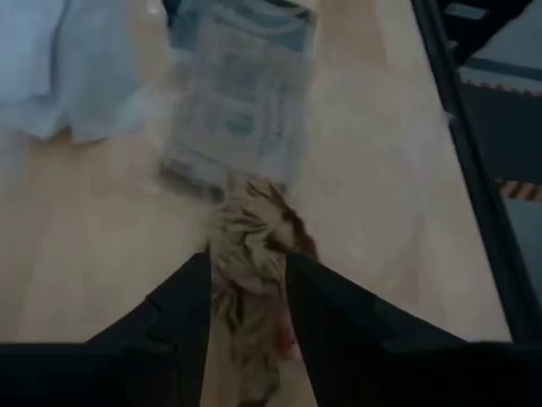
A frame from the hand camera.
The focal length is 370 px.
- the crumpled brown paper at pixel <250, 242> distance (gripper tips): 2.6 cm
